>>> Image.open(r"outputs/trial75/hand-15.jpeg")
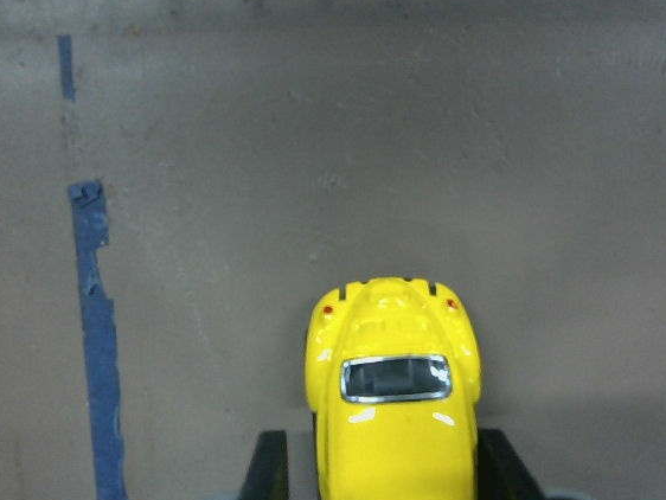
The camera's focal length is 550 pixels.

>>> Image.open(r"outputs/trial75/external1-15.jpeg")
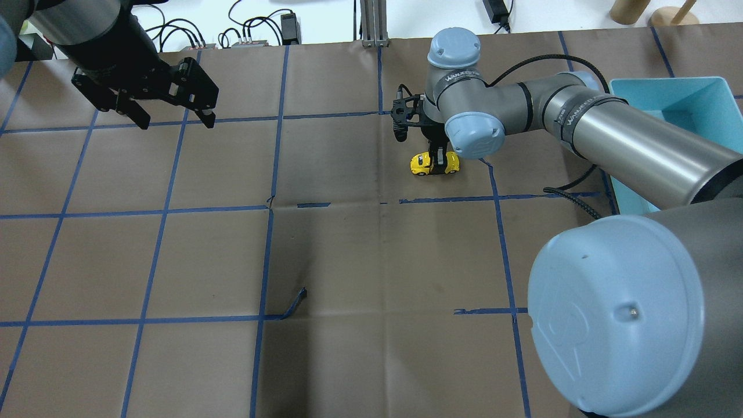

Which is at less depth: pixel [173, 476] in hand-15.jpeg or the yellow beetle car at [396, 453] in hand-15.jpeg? the yellow beetle car at [396, 453] in hand-15.jpeg
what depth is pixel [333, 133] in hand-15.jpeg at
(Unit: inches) 6.1 inches
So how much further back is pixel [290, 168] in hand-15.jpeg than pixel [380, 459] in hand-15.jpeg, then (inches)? 1.2 inches
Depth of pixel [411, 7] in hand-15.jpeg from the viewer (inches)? 6.0 inches
